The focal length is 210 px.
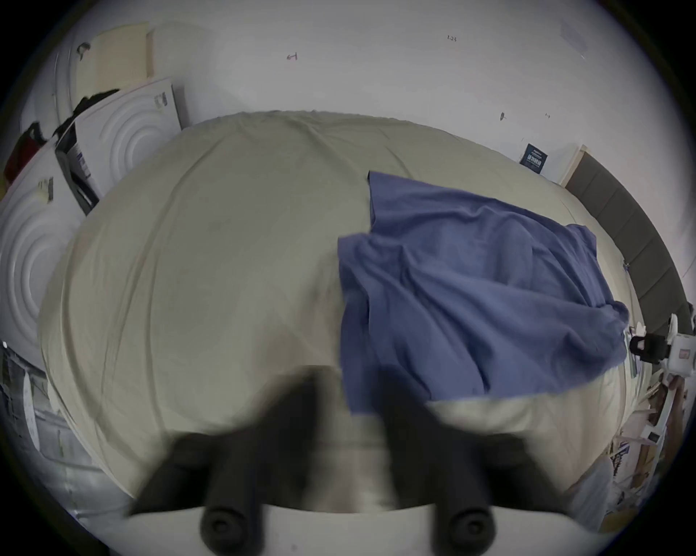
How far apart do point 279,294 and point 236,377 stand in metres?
0.08

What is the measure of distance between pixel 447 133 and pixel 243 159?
0.79 meters

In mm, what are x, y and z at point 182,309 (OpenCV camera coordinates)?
(-160, 29, 156)

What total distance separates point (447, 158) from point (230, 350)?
563 mm

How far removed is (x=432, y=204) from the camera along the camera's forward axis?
0.27 metres

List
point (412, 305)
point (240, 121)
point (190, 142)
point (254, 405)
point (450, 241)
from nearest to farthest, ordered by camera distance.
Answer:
point (254, 405), point (412, 305), point (450, 241), point (190, 142), point (240, 121)

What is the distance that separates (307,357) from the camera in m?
0.15

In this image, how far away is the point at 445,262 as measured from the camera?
0.20 m

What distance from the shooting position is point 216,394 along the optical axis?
0.12 m

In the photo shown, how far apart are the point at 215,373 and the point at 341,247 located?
16.7 centimetres

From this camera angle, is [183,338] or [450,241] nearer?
[183,338]

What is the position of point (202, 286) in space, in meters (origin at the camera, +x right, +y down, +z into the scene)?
(-0.145, 0.008, 0.172)

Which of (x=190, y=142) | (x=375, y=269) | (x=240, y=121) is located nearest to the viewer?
(x=375, y=269)

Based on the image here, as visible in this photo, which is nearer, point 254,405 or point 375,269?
point 254,405

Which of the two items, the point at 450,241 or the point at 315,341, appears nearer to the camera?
the point at 315,341

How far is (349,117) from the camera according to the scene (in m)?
0.57

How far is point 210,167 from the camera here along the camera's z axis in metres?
0.31

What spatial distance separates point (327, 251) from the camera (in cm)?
20.8

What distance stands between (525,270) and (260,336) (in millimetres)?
308

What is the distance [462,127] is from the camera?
0.70 metres

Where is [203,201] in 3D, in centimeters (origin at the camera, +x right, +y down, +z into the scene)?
(-21.7, -11.6, 24.6)

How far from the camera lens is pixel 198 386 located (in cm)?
12.2

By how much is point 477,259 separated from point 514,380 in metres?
0.14
